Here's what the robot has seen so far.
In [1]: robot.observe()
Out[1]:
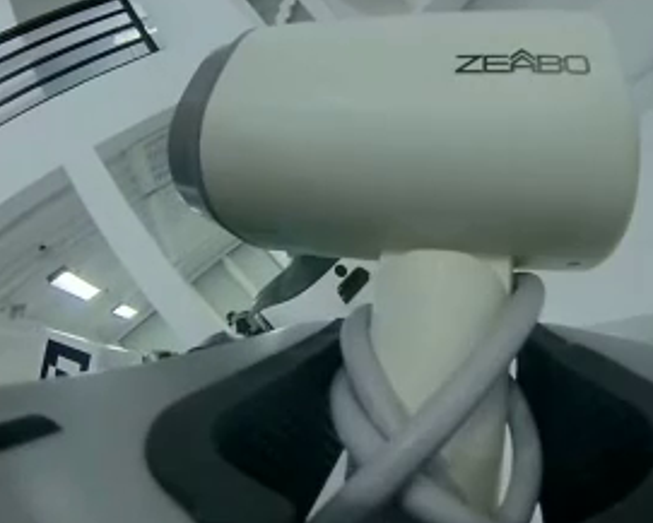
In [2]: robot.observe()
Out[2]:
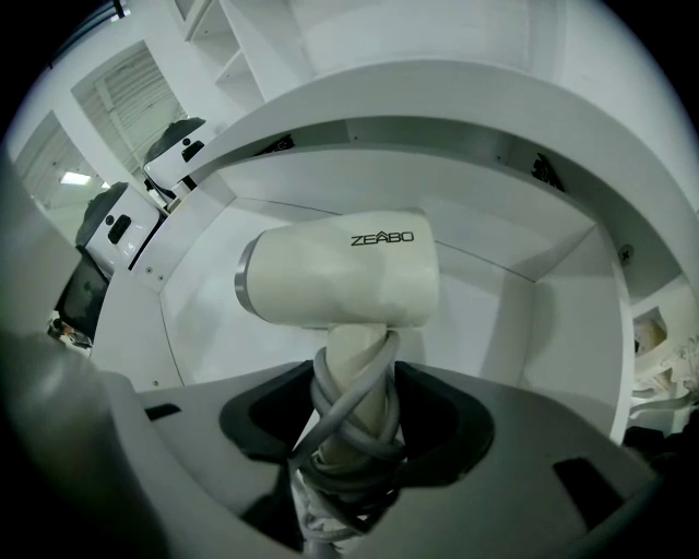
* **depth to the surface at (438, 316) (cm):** 12.0
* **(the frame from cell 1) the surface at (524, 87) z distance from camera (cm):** 6.8
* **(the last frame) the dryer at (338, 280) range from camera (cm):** 8.8
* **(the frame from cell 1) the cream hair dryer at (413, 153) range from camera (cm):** 8.1
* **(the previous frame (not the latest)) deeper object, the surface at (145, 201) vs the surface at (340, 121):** surface at (145, 201)
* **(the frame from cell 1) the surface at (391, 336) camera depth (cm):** 9.8
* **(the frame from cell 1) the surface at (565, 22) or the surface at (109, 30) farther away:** surface at (109, 30)
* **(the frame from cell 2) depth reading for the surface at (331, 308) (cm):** 9.2
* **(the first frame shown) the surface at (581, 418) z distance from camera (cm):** 7.3
